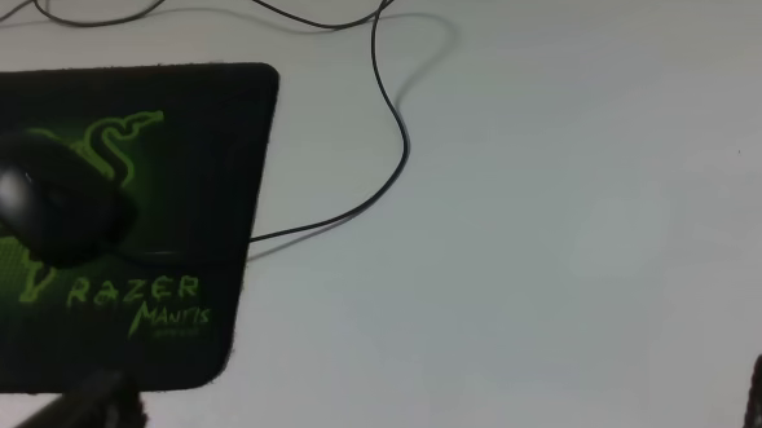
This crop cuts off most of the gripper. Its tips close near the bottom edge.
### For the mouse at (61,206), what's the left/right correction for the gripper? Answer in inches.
Left by 7.9 inches.

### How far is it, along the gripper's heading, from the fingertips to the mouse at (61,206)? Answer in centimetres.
Around 31.8 centimetres.

